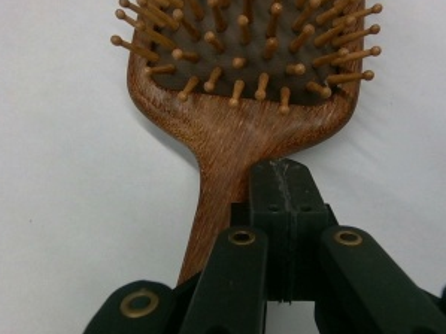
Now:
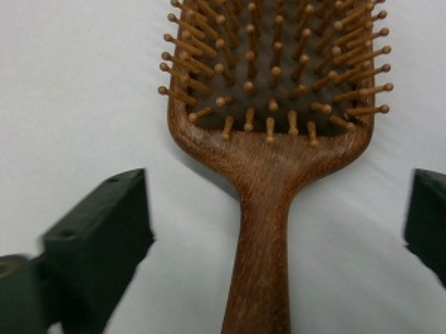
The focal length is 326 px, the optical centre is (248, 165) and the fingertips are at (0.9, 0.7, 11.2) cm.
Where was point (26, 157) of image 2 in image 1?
out of view
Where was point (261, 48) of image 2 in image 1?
out of view
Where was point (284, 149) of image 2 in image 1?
[253, 117]
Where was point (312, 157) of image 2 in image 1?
[285, 127]
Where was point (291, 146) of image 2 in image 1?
[262, 114]
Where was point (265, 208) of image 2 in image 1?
[226, 181]
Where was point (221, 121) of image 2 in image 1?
[184, 81]
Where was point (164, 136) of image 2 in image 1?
[124, 95]
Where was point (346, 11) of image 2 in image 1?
out of view
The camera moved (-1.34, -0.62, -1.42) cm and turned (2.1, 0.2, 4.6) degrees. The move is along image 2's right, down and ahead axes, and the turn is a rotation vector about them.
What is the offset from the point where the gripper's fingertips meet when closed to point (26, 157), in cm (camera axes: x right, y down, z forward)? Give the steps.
Same point in image 1: out of view, so can't triangulate
Depth ≈ 13.9 cm
Right of the camera = (x - centre x) · depth / focal length = (26 - 248) · 13.9 / 326 = -9.5 cm
Down from the camera = (y - centre y) · depth / focal length = (157 - 165) · 13.9 / 326 = -0.3 cm
Offset = (right, down, depth) - fingertips = (-9.5, -0.3, 13.9) - (0.9, 0.7, 11.2) = (-10.4, -1.0, 2.7) cm
Between the fingers? no
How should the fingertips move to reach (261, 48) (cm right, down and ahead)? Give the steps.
Same point in image 1: out of view, so can't triangulate
Depth ≈ 12.1 cm
Right of the camera = (x - centre x) · depth / focal length = (261 - 248) · 12.1 / 326 = 0.5 cm
Down from the camera = (y - centre y) · depth / focal length = (48 - 165) · 12.1 / 326 = -4.3 cm
Offset = (right, down, depth) - fingertips = (0.5, -4.3, 12.1) - (0.9, 0.7, 11.2) = (-0.4, -5.0, 0.9) cm
Between the fingers? no
